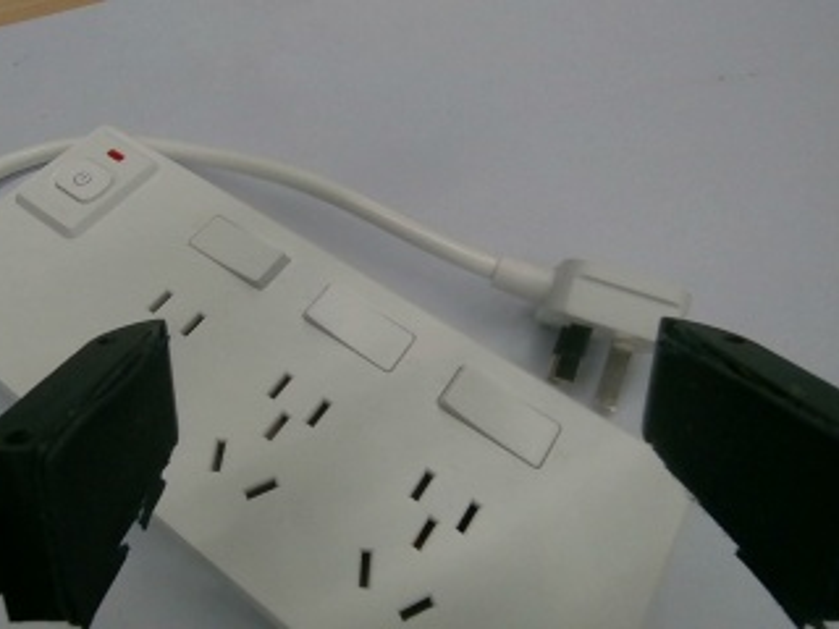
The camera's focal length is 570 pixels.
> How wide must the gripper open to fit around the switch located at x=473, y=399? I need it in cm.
1.3 cm
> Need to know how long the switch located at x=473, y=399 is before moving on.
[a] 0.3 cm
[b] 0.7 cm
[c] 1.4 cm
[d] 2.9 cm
d
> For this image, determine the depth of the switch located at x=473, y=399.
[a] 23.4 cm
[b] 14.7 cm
b
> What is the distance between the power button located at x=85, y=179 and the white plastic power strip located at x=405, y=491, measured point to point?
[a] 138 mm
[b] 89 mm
a
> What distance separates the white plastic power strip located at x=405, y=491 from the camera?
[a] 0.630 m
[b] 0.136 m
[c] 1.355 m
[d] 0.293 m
b
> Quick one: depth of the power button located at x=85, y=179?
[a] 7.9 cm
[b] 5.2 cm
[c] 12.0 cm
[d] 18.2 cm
d
